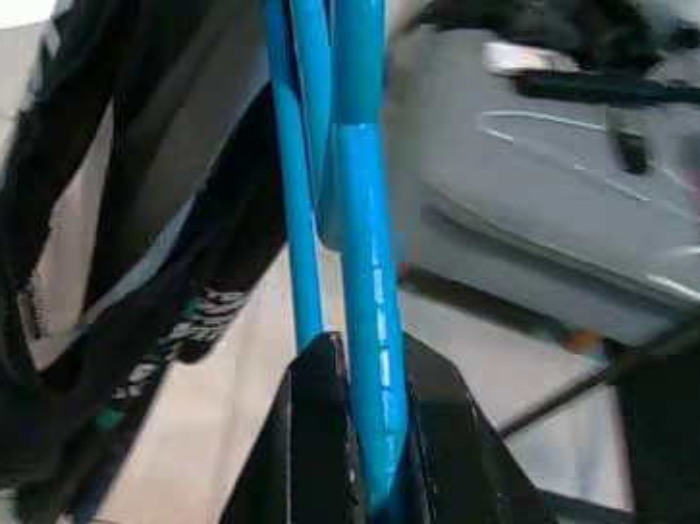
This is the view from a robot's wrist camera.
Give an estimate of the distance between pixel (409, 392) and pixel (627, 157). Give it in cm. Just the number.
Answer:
98.5
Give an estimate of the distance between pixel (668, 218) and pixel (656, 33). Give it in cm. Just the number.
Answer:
24.4
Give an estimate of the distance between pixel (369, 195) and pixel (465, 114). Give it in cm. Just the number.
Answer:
88.4
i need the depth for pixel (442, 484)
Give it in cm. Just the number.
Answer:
7.3
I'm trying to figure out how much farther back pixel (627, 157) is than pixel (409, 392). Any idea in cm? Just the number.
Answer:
91.2
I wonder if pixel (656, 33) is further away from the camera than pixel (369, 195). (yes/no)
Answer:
yes
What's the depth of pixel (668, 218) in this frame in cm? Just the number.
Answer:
98.6
